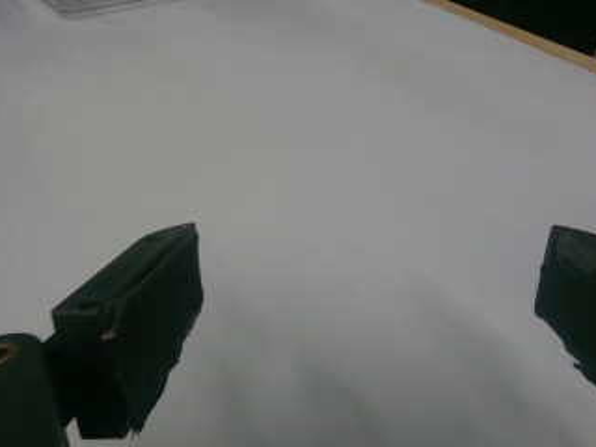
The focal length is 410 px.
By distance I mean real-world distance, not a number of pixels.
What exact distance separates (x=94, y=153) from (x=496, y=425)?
0.215 m

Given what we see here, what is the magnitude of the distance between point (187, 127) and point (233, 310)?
12.2cm

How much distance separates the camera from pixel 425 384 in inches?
5.48

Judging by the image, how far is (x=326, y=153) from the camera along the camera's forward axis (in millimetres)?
224

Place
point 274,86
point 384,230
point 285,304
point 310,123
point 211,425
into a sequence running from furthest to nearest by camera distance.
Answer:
point 274,86, point 310,123, point 384,230, point 285,304, point 211,425

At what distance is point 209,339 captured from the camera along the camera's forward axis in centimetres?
14.8

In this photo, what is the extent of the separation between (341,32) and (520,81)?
0.491 feet

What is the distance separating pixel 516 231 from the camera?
0.628ft

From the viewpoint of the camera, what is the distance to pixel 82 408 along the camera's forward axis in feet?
0.217

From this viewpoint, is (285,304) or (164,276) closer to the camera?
(164,276)

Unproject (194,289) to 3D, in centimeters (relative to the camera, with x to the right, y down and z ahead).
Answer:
(-2.2, 1.4, 9.0)

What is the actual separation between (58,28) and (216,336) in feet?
0.917

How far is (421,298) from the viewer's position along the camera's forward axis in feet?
0.535

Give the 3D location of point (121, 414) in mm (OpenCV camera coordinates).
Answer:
(-28, 30, 66)

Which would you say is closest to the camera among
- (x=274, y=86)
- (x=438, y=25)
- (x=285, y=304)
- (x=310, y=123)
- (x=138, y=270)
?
(x=138, y=270)

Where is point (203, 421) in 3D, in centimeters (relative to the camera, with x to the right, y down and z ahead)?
(-2.9, 6.2, 12.9)

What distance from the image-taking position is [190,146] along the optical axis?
222 millimetres

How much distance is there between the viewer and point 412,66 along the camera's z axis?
307 mm

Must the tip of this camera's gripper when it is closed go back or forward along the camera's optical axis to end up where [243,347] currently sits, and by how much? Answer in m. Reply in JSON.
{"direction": "forward", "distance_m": 0.035}

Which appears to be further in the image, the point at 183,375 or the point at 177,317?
the point at 183,375

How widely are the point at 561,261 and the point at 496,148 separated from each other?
0.597ft

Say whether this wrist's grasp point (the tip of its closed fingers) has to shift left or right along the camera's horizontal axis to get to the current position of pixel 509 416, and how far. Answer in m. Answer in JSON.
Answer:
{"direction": "right", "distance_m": 0.055}

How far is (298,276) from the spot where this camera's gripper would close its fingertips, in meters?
0.061

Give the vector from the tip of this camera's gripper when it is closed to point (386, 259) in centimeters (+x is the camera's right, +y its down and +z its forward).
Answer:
(2.2, 1.0, 6.5)

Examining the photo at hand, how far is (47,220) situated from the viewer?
0.596 ft
